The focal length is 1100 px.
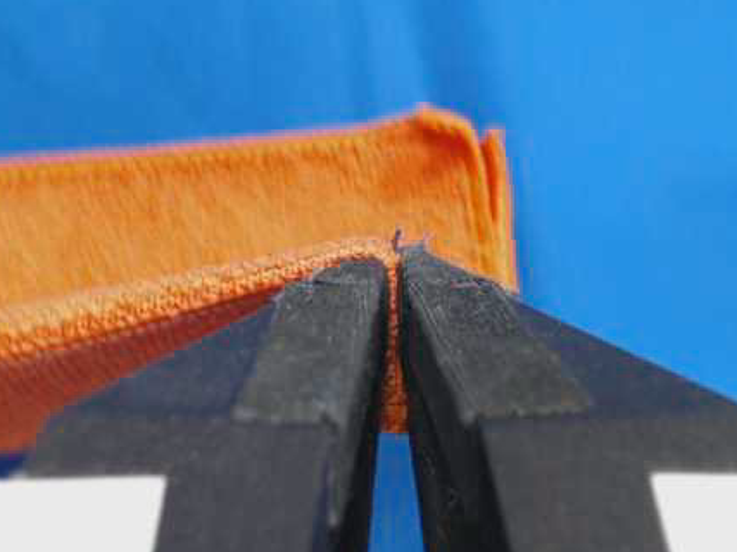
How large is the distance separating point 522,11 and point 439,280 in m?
0.17

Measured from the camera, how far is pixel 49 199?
10.14 inches

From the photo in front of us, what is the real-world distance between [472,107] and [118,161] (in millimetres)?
87

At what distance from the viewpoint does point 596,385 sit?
89 millimetres

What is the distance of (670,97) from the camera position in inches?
10.64

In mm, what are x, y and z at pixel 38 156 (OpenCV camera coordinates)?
(-80, -29, 264)

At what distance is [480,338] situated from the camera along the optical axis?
10.5 centimetres

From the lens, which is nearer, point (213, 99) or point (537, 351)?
point (537, 351)

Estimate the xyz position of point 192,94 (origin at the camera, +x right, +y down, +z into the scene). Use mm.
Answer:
(-44, -45, 270)

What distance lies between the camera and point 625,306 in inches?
9.89

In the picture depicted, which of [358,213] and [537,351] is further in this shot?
[358,213]

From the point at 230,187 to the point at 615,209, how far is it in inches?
3.58

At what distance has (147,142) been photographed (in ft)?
0.87

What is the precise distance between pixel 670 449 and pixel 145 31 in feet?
0.74

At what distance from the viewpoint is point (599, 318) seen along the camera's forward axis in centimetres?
25.1

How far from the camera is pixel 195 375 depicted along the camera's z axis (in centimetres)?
9.3

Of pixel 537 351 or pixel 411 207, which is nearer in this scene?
pixel 537 351

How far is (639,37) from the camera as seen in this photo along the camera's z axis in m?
0.28

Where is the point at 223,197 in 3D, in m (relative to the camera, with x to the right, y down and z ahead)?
(-0.034, -0.018, 0.257)

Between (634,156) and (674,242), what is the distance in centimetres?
2.4

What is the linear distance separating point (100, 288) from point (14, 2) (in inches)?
3.48
